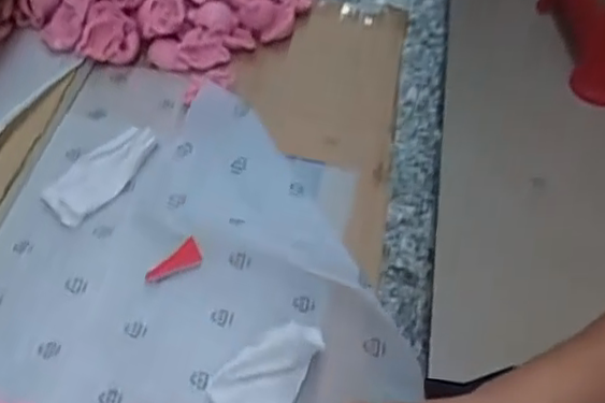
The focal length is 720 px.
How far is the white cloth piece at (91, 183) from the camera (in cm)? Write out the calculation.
Edge pixels: (53, 213), (152, 131)
True size ≈ 7.9 cm
Size in the image = √((152 - 53)² + (213 - 131)²) = 129 px
Depth = focal length · true size / size in the image = 720 · 7.9 / 129 = 44.1 cm
